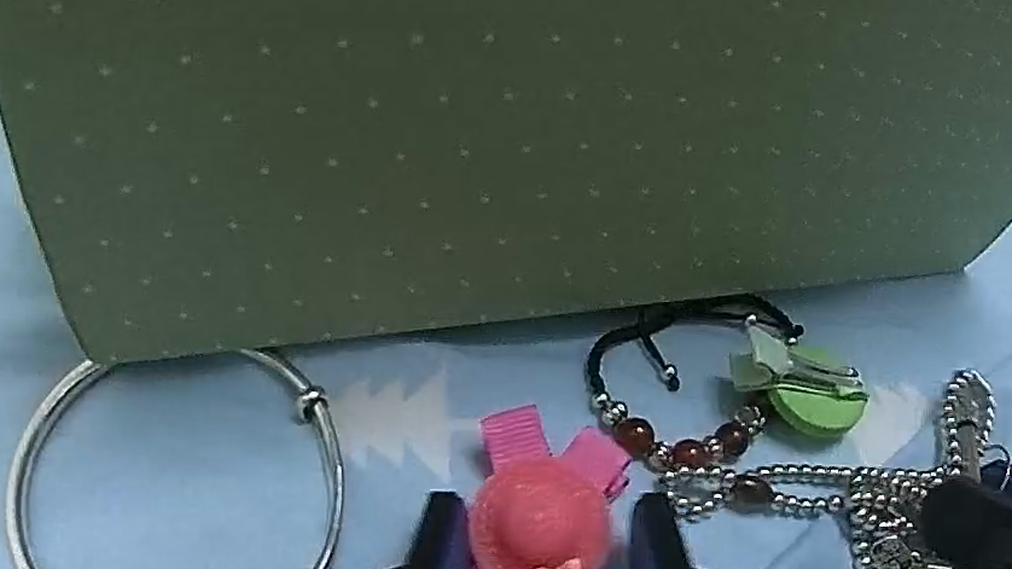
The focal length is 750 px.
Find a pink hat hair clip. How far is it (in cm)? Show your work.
Pixel: (535, 529)
Opposite edges: (474, 493), (611, 527)
Size in pixels = √((611 - 474)² + (527 - 493)²) = 141 px
Real size ≈ 2.4 cm
Depth = focal length · real size / size in pixels = 750 · 2.4 / 141 = 12.8 cm
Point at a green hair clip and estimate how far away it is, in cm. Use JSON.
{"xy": [803, 390], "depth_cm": 15.6}
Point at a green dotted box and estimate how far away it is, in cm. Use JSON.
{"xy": [495, 38], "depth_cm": 9.3}
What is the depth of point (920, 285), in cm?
19.6
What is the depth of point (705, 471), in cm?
14.5
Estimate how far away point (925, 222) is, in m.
0.17
